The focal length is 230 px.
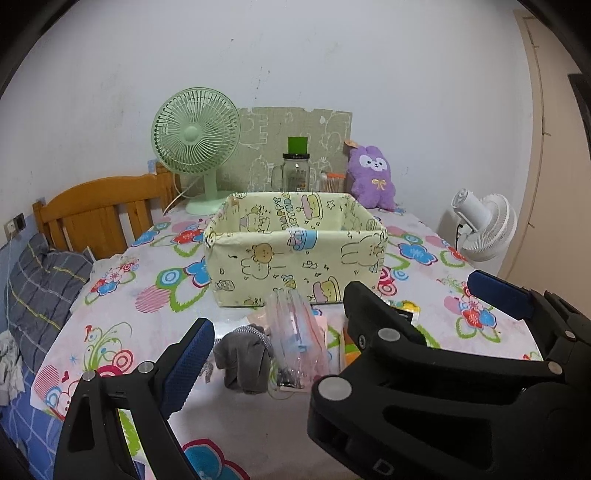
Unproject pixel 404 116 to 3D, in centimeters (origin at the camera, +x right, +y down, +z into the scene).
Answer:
(36.7, -48.9, 60.8)

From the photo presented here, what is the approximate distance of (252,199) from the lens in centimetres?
34.1

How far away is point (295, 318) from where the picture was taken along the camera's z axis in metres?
0.209

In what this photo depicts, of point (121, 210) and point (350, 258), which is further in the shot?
point (121, 210)

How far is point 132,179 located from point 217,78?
43.5cm

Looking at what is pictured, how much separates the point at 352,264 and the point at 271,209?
0.170 meters

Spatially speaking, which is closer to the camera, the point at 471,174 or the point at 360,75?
the point at 360,75

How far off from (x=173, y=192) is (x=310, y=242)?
62.2cm

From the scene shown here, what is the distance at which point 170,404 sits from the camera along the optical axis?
61mm

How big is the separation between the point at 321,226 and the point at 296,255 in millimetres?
155

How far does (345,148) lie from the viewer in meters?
0.661

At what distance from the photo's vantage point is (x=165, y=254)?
1.208 feet

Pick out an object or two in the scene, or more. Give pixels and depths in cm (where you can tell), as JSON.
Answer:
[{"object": "crumpled grey sock", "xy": [242, 356], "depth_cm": 15.5}, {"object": "table", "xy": [122, 325], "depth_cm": 21.6}, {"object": "clear zip bag", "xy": [295, 339]}, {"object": "pale yellow fabric storage bin", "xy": [295, 258], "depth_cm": 23.2}]

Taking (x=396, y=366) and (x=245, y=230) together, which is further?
(x=245, y=230)

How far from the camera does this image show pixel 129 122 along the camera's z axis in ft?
1.688

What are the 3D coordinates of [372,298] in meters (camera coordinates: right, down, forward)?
(0.030, 0.016, 0.087)

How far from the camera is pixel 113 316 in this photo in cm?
22.5

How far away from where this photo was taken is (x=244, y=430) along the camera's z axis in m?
0.139
